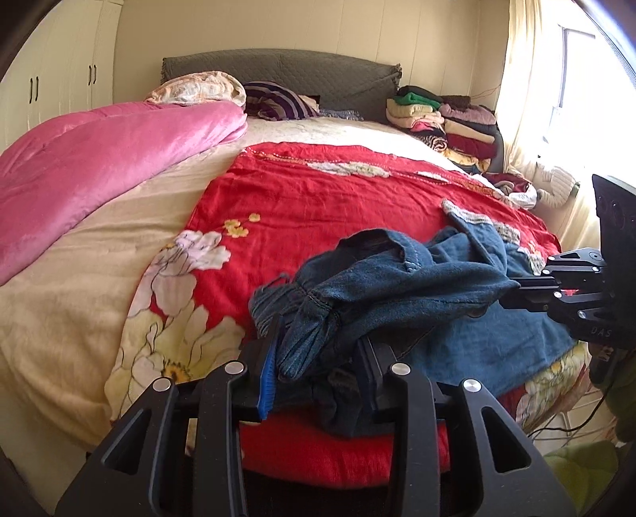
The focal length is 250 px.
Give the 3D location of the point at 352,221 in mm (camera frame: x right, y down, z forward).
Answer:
(51, -57, 338)

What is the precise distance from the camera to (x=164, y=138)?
1.519 feet

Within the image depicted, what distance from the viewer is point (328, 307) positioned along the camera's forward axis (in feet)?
0.33

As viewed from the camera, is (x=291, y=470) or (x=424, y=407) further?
(x=291, y=470)

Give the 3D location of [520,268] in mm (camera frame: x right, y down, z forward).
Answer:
(326, 10, 286)

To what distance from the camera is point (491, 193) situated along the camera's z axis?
1.935 feet

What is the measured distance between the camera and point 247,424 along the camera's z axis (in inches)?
4.94

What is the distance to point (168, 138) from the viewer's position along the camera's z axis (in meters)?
0.47

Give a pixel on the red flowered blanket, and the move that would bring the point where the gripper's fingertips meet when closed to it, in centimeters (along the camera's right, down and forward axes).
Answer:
(318, 199), offset (0.4, -13.2, 24.2)

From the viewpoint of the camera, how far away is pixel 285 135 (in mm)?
913

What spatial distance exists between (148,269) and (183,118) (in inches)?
21.93

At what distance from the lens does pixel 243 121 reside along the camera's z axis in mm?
797

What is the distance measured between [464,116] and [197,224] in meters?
2.09

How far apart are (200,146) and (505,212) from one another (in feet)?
2.84

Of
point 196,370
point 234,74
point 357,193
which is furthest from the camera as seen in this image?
point 234,74

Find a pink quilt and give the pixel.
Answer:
(99, 159)

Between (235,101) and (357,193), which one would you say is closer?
(357,193)

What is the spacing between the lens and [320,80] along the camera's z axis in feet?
5.39

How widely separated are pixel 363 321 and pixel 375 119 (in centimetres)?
223.2
